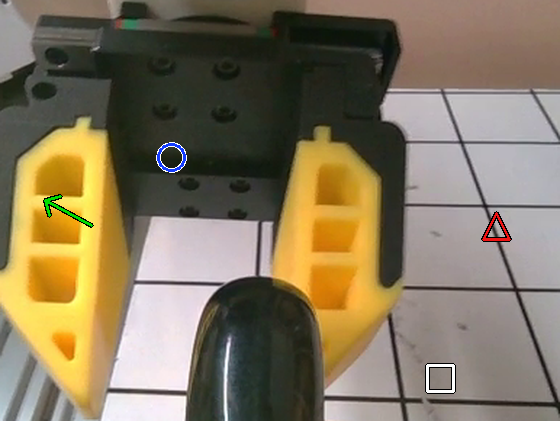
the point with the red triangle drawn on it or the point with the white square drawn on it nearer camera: The point with the white square drawn on it.
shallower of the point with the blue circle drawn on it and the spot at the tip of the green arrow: The spot at the tip of the green arrow.
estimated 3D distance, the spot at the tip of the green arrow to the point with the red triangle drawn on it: 45.2 centimeters.
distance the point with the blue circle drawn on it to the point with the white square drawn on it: 29.6 centimeters.
